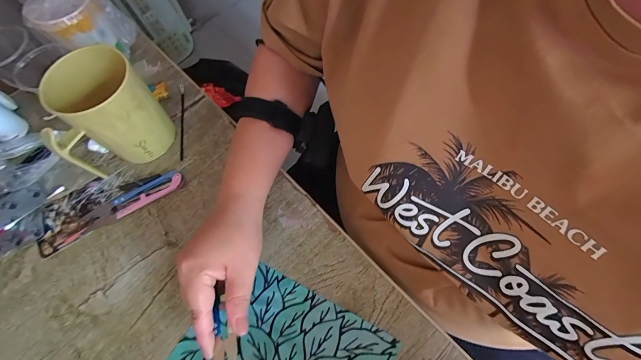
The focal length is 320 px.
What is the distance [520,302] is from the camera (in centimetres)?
19.1

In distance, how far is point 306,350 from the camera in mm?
291

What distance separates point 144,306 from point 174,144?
184 mm

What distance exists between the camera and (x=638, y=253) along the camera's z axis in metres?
0.142

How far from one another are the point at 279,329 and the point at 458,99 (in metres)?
0.248

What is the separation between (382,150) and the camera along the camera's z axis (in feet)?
0.725

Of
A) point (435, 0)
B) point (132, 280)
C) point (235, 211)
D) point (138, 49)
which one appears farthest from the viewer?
point (138, 49)

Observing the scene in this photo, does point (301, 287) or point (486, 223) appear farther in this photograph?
point (301, 287)

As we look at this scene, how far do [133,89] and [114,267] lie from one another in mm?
183

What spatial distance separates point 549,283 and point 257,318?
0.237 metres

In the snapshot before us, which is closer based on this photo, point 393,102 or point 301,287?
point 393,102

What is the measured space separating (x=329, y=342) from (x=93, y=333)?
0.227 m

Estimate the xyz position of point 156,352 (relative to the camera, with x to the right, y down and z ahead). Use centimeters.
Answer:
(-15.3, 16.1, 29.8)

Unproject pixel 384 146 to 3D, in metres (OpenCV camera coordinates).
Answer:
(0.044, -0.023, 0.219)

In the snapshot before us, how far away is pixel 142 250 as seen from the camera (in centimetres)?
33.7

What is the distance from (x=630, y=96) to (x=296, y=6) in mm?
216

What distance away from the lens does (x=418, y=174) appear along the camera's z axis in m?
0.214

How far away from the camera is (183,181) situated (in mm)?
367

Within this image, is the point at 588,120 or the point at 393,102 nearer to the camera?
the point at 588,120

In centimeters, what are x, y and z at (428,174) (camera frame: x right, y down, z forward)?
(7.1, -0.4, 21.2)

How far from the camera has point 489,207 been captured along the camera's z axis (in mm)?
199

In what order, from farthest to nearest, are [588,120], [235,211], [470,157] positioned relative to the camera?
[235,211] → [470,157] → [588,120]

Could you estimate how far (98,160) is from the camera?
0.388 m
